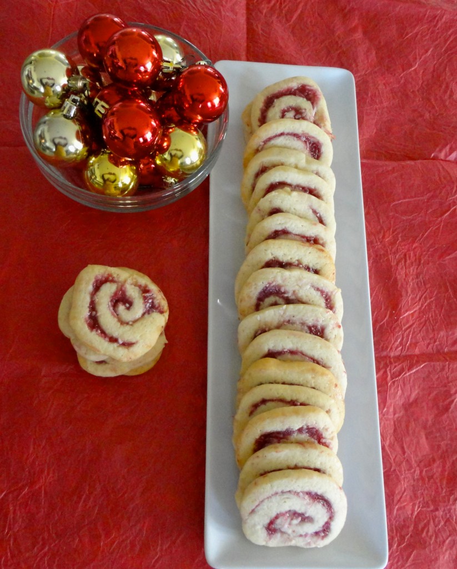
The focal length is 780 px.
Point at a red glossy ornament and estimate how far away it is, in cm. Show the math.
Location: (131, 128)
Edges: (117, 102), (145, 155)
Span in pixels = sqrt((145 - 117)^2 + (155 - 102)^2) = 60 px
Actual span ≈ 3.4 cm
Depth = focal length * actual span / span in pixels = 780 * 3.4 / 60 = 44.2 cm
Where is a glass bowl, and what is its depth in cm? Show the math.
Location: (144, 193)
Edges: (29, 150), (222, 140)
Span in pixels = sqrt((222 - 29)^2 + (150 - 140)^2) = 193 px
Actual span ≈ 12.4 cm
Depth = focal length * actual span / span in pixels = 780 * 12.4 / 193 = 50.1 cm
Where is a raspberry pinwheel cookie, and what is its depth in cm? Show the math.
Location: (284, 399)
Edges: (239, 405), (340, 402)
Span in pixels = sqrt((340 - 239)^2 + (405 - 402)^2) = 101 px
Actual span ≈ 5.9 cm
Depth = focal length * actual span / span in pixels = 780 * 5.9 / 101 = 45.6 cm
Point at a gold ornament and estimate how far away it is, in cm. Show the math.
Location: (64, 135)
Edges: (56, 165), (73, 95)
Span in pixels = sqrt((73 - 56)^2 + (165 - 95)^2) = 72 px
Actual span ≈ 4.3 cm
Depth = focal length * actual span / span in pixels = 780 * 4.3 / 72 = 46.6 cm
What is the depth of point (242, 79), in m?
0.567
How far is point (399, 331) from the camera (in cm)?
53.4
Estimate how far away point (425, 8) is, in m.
0.629
